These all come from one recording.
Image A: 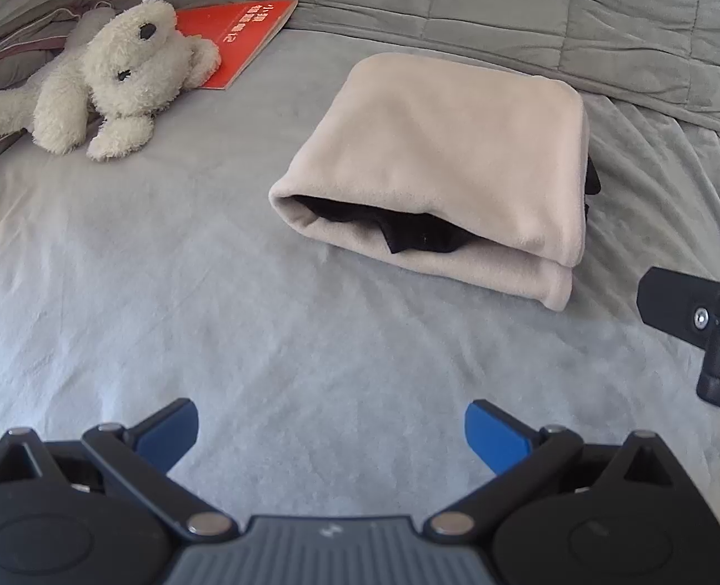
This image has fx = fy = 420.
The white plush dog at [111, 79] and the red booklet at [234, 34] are 15.9 centimeters apart.
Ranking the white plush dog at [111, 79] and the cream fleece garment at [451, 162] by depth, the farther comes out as the white plush dog.
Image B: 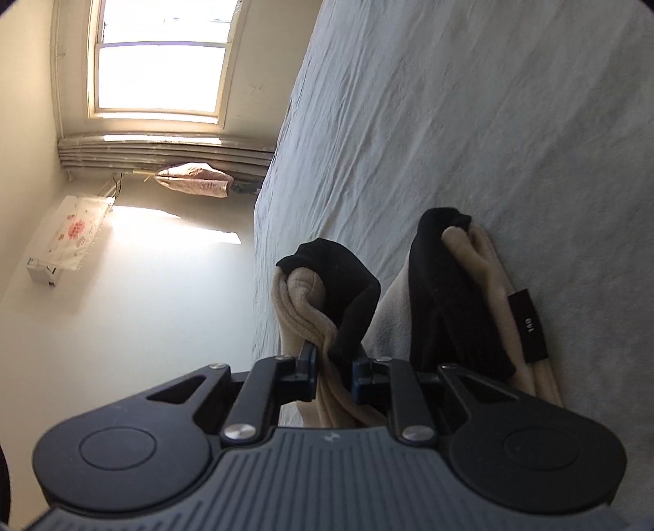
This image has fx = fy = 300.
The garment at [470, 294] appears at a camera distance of 14.6 centimeters.
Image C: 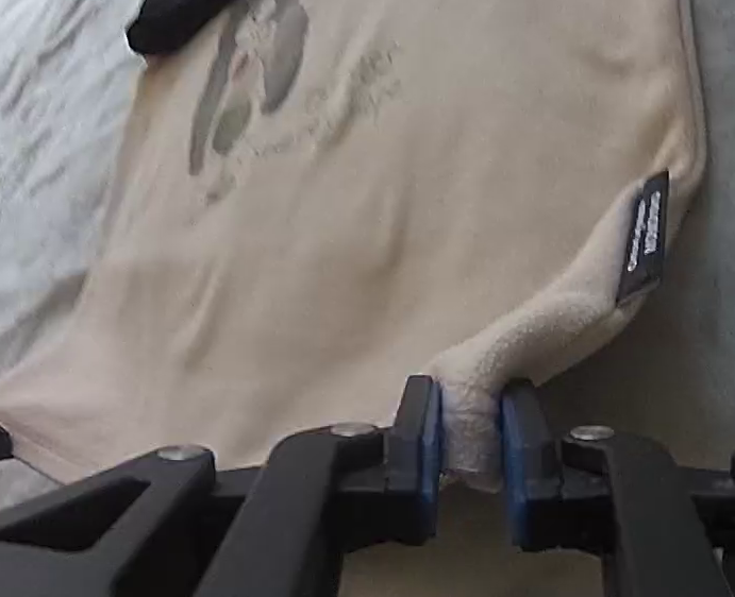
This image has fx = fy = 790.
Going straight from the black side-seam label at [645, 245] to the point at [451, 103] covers 11.4 centimeters.
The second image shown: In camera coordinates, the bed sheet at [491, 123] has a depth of 16.6 centimeters.
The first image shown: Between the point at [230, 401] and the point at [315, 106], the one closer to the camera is the point at [230, 401].
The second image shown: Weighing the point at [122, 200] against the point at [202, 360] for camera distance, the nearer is the point at [202, 360].
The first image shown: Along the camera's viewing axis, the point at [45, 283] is 26.8 centimeters out.
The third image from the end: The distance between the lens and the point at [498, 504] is 6.6 centimeters.
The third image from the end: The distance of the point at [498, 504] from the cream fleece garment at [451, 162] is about 20.1 centimeters.
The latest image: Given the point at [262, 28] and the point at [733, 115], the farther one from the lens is the point at [262, 28].
